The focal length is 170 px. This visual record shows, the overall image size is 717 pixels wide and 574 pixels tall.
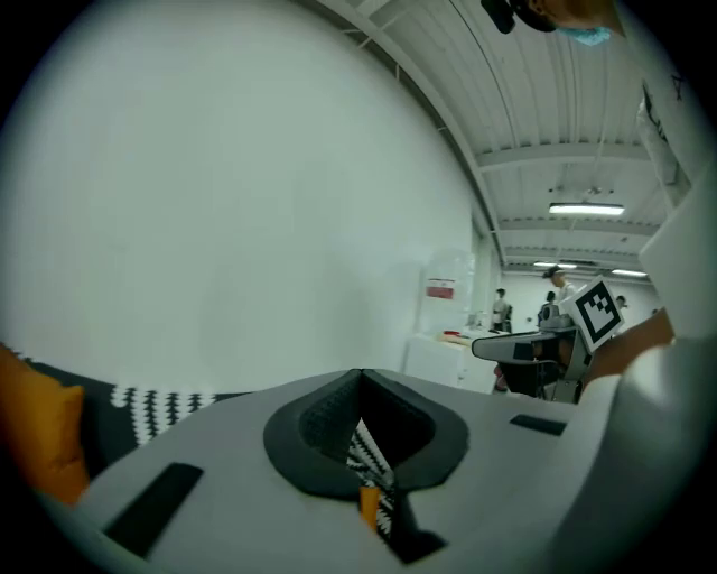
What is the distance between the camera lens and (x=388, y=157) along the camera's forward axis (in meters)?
0.76

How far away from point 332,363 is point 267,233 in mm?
511

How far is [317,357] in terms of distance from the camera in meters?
0.57

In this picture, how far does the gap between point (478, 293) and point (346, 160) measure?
318.8 centimetres

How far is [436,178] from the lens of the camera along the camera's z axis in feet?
3.71

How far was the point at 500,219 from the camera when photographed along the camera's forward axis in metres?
2.55

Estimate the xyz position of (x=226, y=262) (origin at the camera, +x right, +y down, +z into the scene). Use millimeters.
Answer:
(-351, -53, 382)

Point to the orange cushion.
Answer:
(39, 437)

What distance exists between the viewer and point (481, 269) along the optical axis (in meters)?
2.77

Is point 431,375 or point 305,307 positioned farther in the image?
point 431,375

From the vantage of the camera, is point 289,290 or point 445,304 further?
point 445,304

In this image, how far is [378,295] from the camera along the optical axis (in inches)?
29.73

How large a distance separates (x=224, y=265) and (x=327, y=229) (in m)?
0.35

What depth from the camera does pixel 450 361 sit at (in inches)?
27.10

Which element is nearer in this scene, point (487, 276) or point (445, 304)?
point (445, 304)

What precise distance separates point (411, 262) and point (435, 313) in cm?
30.4

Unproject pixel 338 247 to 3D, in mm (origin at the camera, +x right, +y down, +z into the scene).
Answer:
(-73, -131, 608)

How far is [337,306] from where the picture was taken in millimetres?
619
